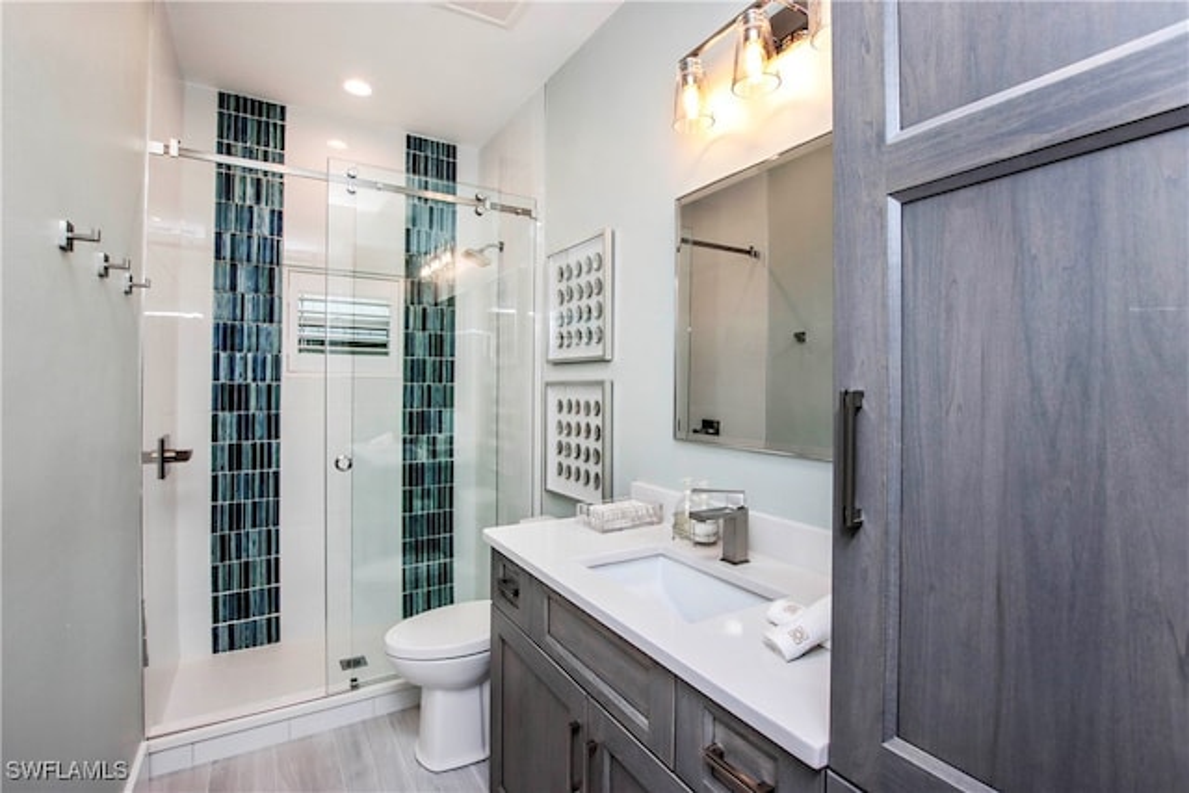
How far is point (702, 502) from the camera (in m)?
1.506
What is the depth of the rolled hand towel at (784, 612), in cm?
99.6
